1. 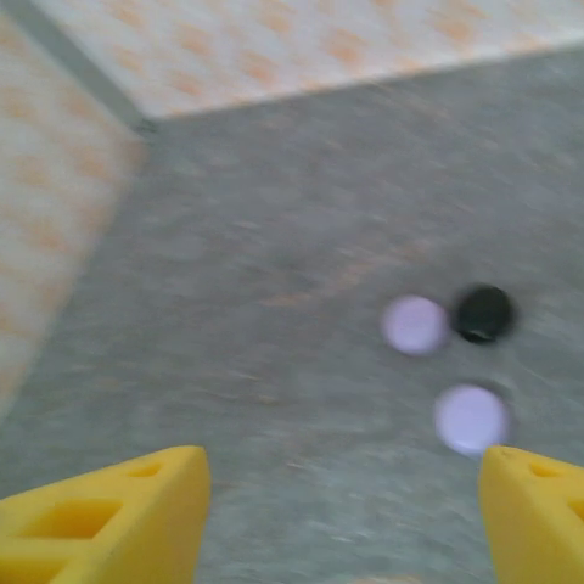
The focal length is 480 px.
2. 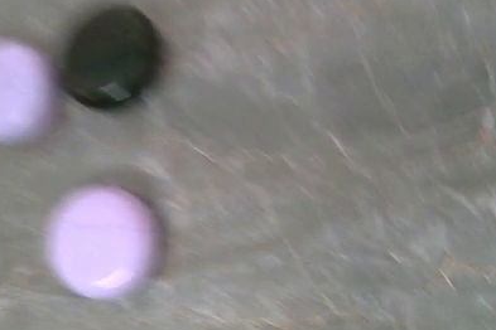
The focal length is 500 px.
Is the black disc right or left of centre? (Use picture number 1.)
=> Right
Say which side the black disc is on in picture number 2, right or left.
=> Left
